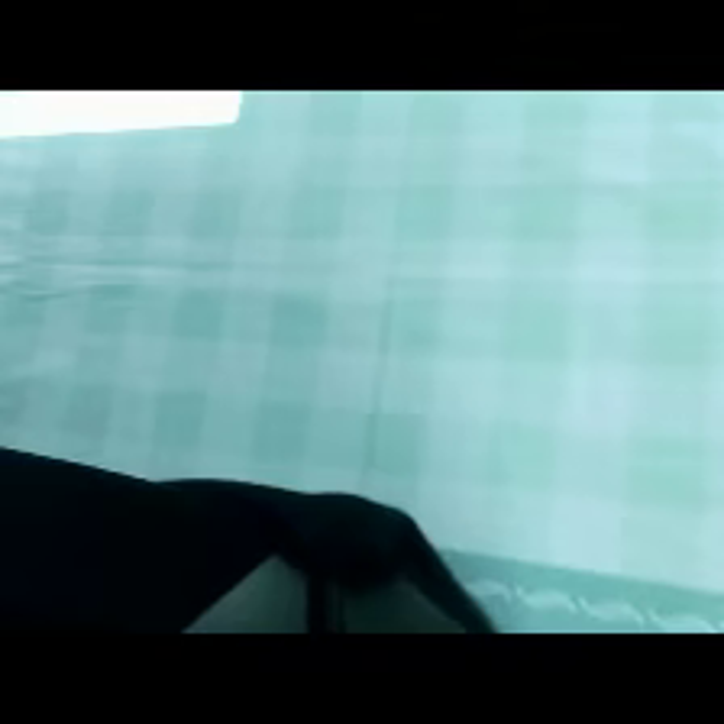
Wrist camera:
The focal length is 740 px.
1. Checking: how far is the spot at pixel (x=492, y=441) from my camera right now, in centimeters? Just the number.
44.9
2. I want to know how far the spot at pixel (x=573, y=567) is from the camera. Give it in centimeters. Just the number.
41.8
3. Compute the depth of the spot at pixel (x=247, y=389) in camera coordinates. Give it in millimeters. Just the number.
514
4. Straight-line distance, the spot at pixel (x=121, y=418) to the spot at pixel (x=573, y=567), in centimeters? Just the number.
32.3
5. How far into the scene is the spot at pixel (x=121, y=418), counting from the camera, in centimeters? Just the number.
54.1
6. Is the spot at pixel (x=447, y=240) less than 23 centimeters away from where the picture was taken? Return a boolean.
false
